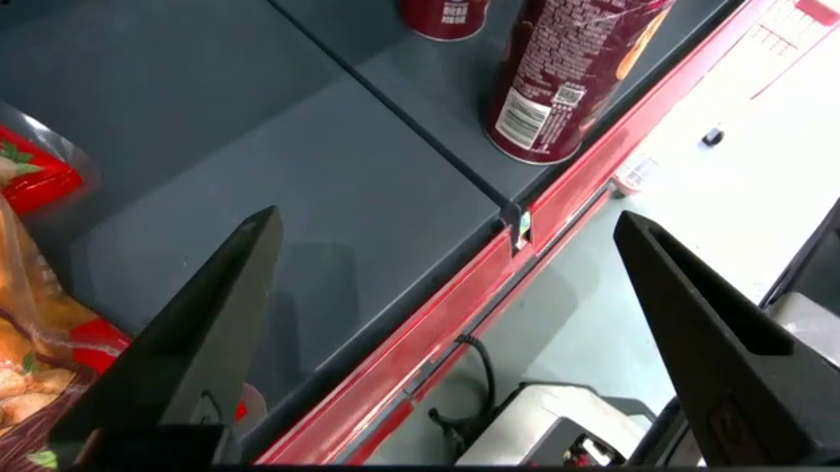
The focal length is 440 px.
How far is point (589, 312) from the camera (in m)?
1.278
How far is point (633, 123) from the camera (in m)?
0.307
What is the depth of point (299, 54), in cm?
28.4
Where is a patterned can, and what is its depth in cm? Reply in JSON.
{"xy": [579, 38], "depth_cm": 19.6}
